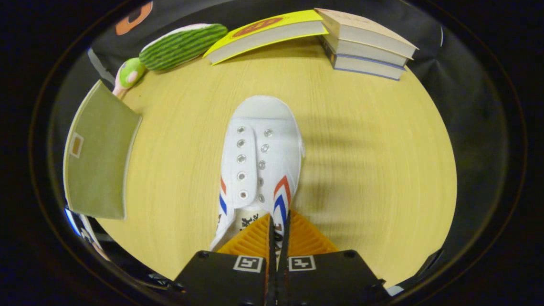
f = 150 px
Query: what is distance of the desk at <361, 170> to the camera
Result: 17.6 cm
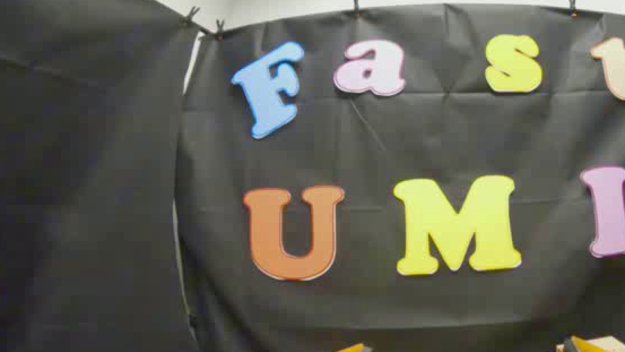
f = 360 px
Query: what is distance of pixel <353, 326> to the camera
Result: 99.8 cm
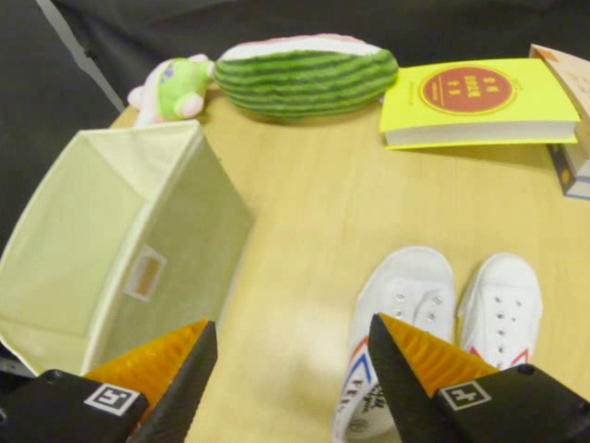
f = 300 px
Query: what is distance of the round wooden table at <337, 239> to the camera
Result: 32.4 cm
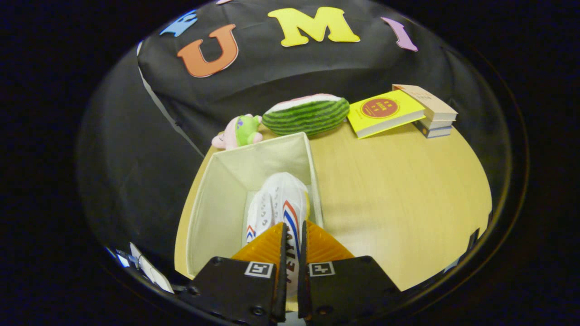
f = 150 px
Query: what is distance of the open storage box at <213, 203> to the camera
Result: 20.2 cm
